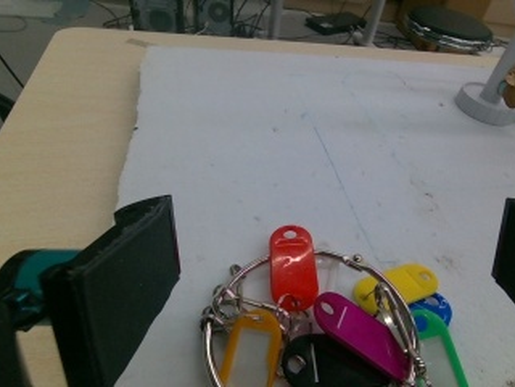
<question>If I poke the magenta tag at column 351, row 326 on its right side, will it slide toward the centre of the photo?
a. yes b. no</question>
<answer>a. yes</answer>
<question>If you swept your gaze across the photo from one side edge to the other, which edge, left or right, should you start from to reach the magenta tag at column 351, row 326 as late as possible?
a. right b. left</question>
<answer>b. left</answer>
